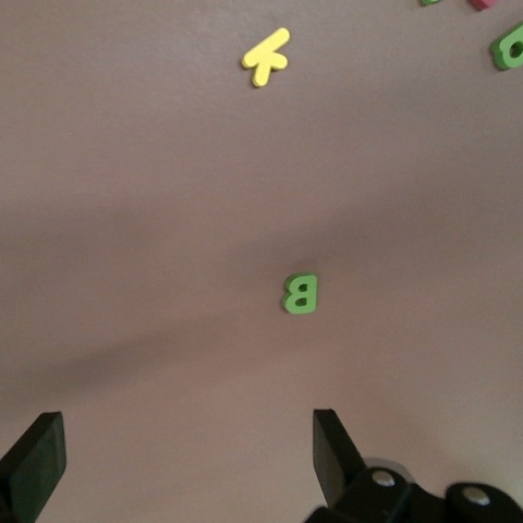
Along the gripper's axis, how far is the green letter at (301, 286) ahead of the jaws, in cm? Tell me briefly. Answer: The green letter at (301, 286): 16.6 cm.
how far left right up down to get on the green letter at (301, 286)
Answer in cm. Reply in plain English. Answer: Needs 7.7 cm to the right and 2.3 cm up to point at the green letter at (301, 286).
